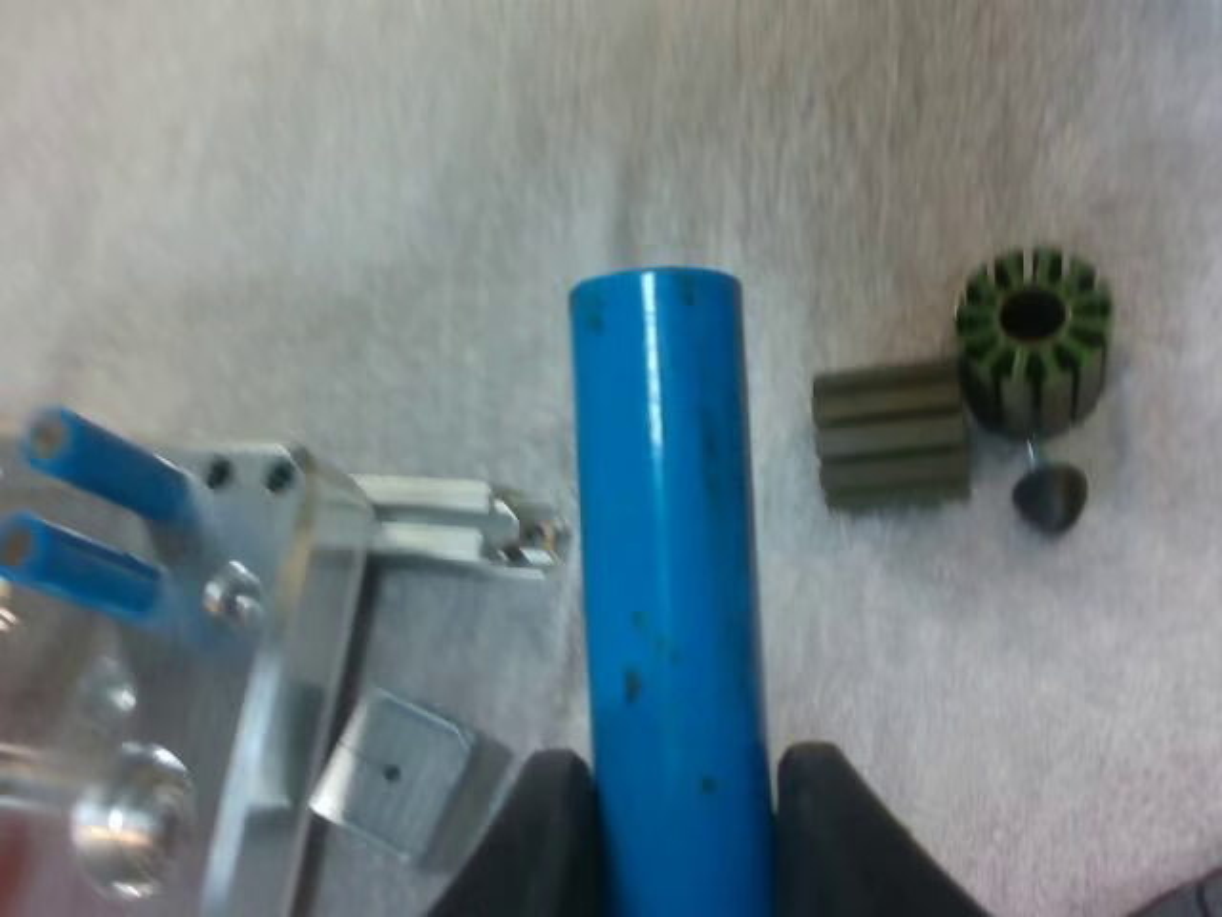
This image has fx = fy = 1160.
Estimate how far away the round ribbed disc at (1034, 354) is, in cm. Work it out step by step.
True size ≈ 5.3 cm
Edges: (1034, 249), (1034, 436)
Size in the image = 436 - 249 = 187 px
Depth = focal length * true size / size in the image = 1160 * 5.3 / 187 = 32.9 cm
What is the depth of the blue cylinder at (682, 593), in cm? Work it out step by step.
True size ≈ 1.4 cm
Edges: (584, 600), (754, 589)
Size in the image = sqrt((754 - 584)^2 + (600 - 589)^2) = 170 px
Depth = focal length * true size / size in the image = 1160 * 1.4 / 170 = 9.6 cm
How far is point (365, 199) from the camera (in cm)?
44.9
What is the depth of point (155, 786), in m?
0.331
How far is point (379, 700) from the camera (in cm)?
34.9
